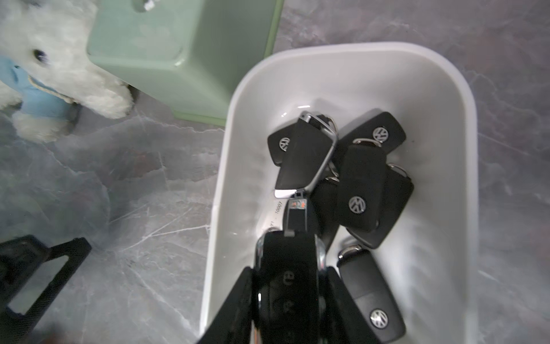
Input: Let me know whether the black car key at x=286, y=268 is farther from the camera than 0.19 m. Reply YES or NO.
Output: NO
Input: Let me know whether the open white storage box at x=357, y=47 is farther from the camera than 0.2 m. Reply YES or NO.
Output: NO
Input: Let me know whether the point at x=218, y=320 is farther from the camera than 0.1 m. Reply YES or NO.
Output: NO
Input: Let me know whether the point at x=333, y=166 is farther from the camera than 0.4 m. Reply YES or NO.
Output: NO
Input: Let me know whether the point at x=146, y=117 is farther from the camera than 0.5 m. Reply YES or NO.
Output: NO
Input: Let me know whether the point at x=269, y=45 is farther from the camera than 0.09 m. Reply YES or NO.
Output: YES
